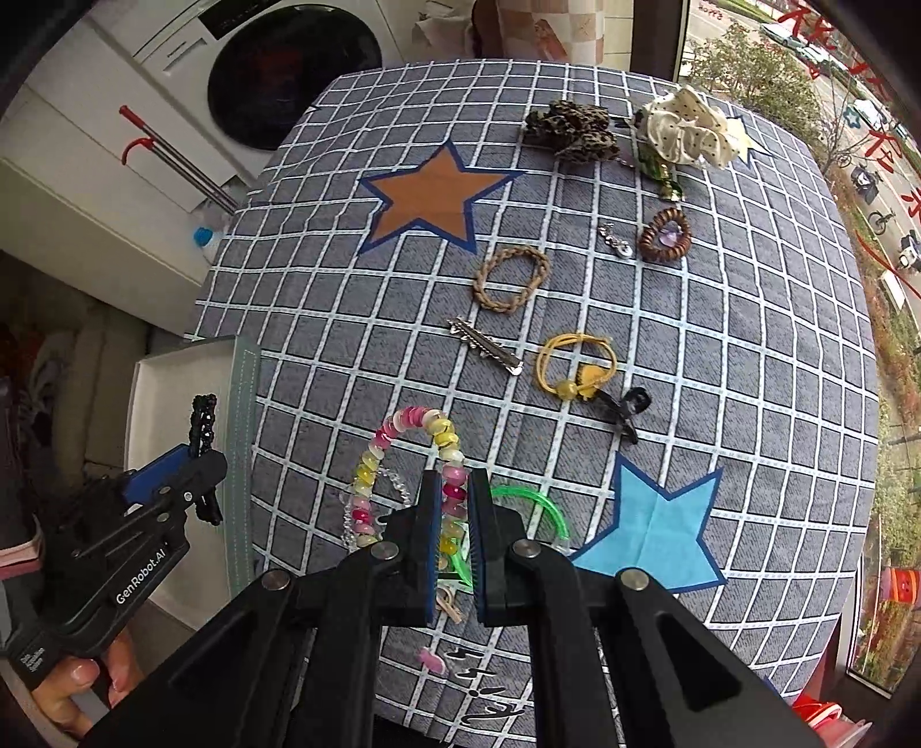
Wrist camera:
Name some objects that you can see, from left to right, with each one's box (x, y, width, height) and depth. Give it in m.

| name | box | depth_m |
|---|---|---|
| white storage box | [125, 337, 135, 292] | 0.265 |
| silver hair clip | [446, 318, 77, 58] | 0.250 |
| green hair tie | [450, 486, 120, 104] | 0.221 |
| brown coil hair tie | [473, 245, 77, 69] | 0.250 |
| yellow hair tie | [535, 333, 83, 68] | 0.227 |
| black hair claw clip | [595, 387, 57, 58] | 0.206 |
| silver hair clip | [597, 224, 38, 35] | 0.239 |
| brown coil hair tie | [638, 207, 54, 55] | 0.231 |

